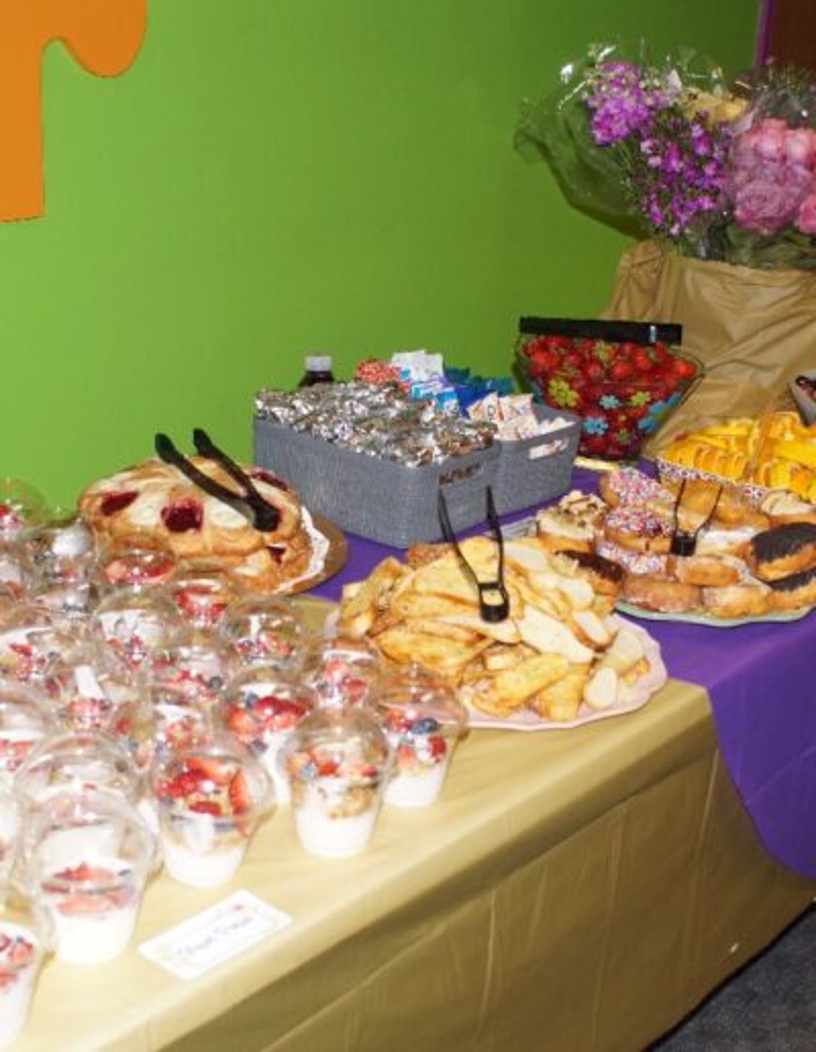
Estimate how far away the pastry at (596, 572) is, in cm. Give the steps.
Endpoints: (559, 552), (622, 582)
True span ≈ 8.1 cm
Apparent span = √((622 - 559)² + (582 - 552)²) = 70 px
Focal length ≈ 1370 px
Distance from the camera = focal length × true span / apparent span = 1370 × 8.1 / 70 = 158.5 cm
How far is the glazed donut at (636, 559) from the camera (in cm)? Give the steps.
Endpoints: (597, 552), (666, 569)
True span ≈ 8.8 cm
Apparent span = √((666 - 597)² + (569 - 552)²) = 71 px
Distance from the camera = focal length × true span / apparent span = 1370 × 8.8 / 71 = 169.8 cm
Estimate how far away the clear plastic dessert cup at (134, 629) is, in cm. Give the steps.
Endpoints: (161, 590), (109, 649)
True span ≈ 7.7 cm
Apparent span = √((161 - 109)² + (649 - 590)²) = 79 px
Distance from the camera = focal length × true span / apparent span = 1370 × 7.7 / 79 = 133.5 cm
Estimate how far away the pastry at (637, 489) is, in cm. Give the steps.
Endpoints: (601, 495), (671, 494)
True span ≈ 9.8 cm
Apparent span = √((671 - 601)² + (495 - 494)²) = 70 px
Distance from the camera = focal length × true span / apparent span = 1370 × 9.8 / 70 = 191.8 cm
